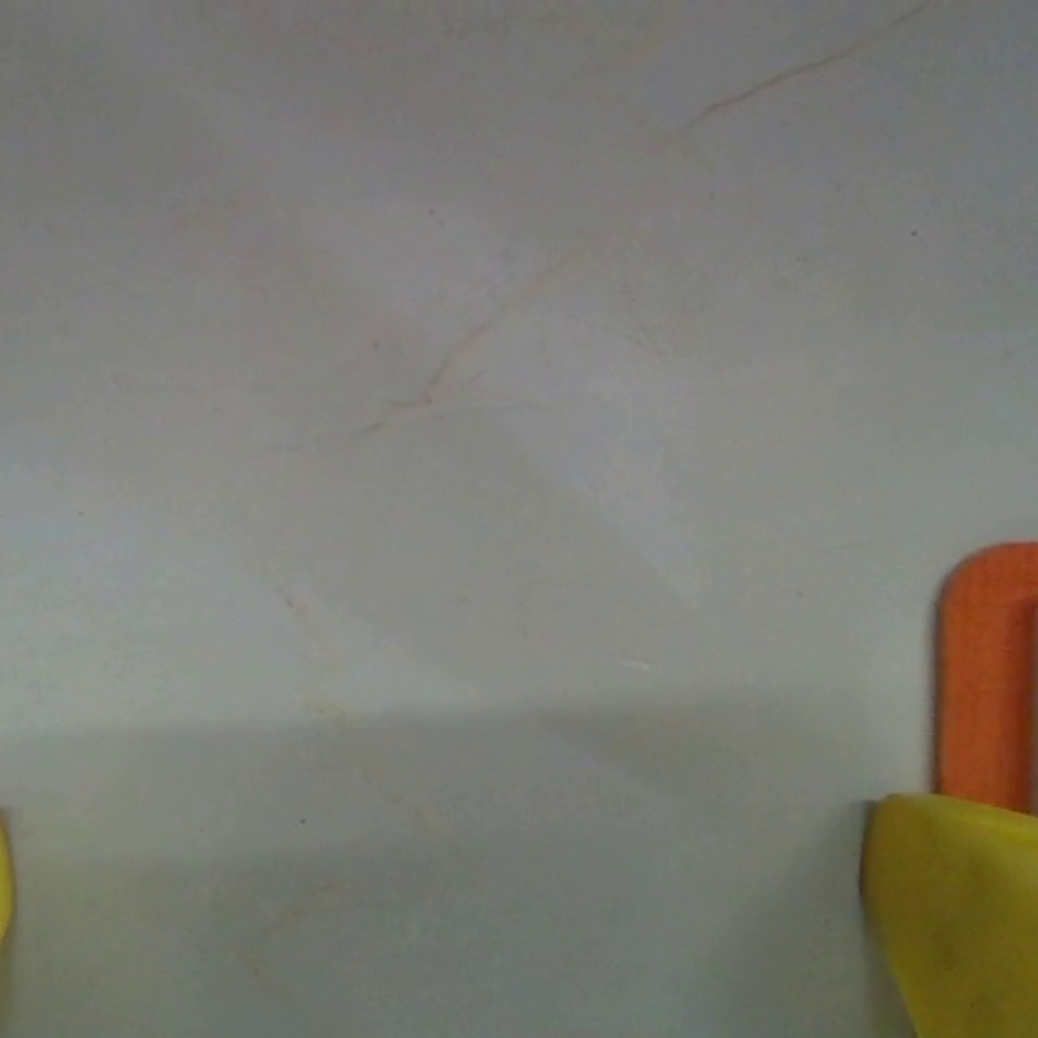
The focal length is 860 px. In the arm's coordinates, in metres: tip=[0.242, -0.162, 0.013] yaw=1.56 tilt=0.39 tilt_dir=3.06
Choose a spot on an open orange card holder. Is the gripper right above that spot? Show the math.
Open orange card holder: pixel (980, 677)
Where the gripper would land: (434, 841)
Error right in the picture ≈ 0.059 m
Error up in the picture ≈ 0.018 m
Picture right, in the arm's axes = (cos(yaw), sin(yaw)) = (cos(1.56), sin(1.56)) = (0.011, 1.000)
Picture up, in the arm's axes = (-sin(yaw), cos(yaw)) = (-1.000, 0.011)
Move = error right × picture right + error up × picture up = 0.059 × (0.011, 1.000) + 0.018 × (-1.000, 0.011) = (-0.017, 0.059) m
New position = tip + move = (0.242, -0.162) + (-0.017, 0.059) = (0.225, -0.103) m
Distance to move = √((-0.017)² + 0.059²) = 0.061 m
Lined up (within 0.02 m)? 0.061 ≥ 0.02, so no
